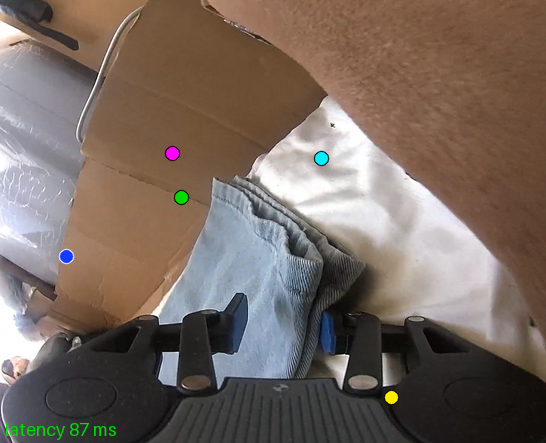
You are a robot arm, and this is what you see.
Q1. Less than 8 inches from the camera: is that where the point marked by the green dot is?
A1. No

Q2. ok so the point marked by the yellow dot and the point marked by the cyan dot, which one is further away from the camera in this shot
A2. The point marked by the cyan dot

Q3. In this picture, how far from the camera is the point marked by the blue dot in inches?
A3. ~18 inches

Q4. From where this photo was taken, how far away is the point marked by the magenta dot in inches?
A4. ~12 inches

